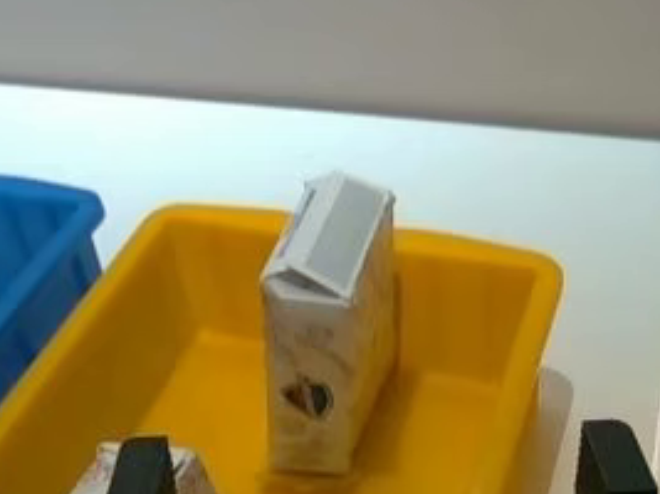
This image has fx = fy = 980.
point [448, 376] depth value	16.4 inches
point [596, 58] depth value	21.6 inches
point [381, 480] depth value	15.0 inches
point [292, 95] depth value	24.6 inches
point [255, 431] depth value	16.1 inches
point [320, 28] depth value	23.2 inches
